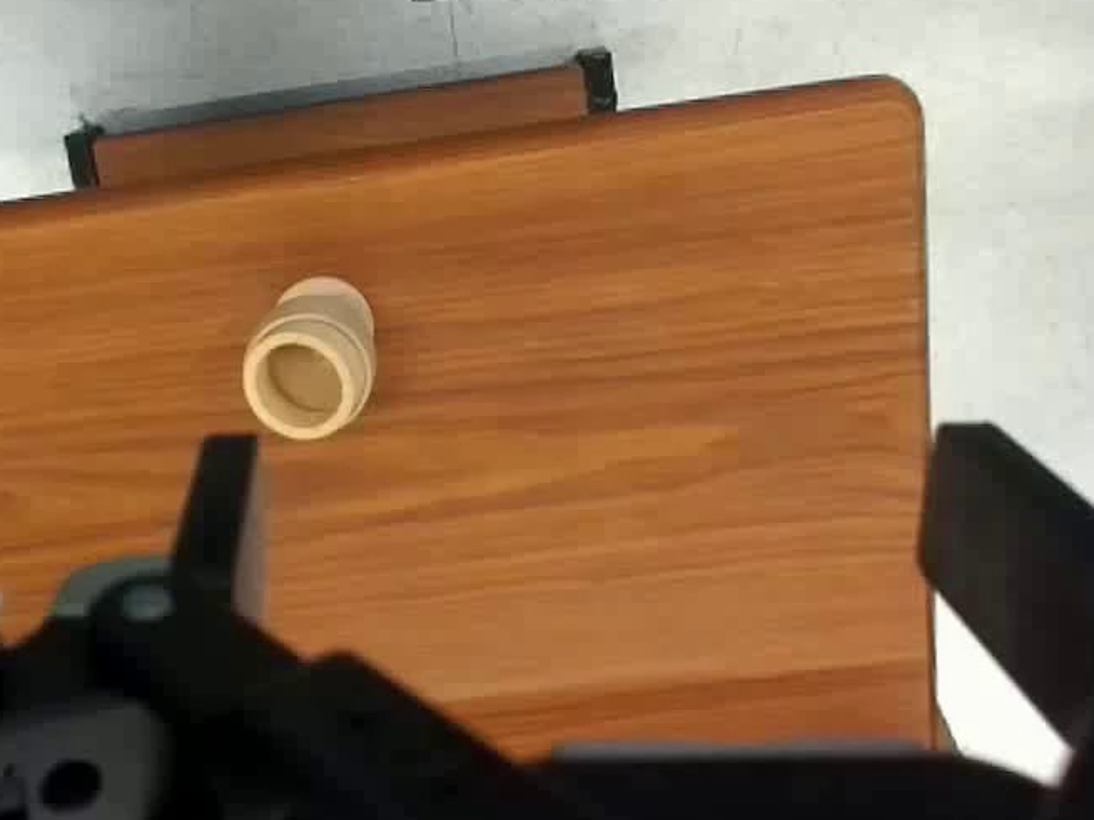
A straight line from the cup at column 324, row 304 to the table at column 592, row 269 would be 10.6 centimeters long.
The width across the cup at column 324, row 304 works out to 4.6 centimeters.
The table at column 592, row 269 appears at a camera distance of 47.1 centimeters.
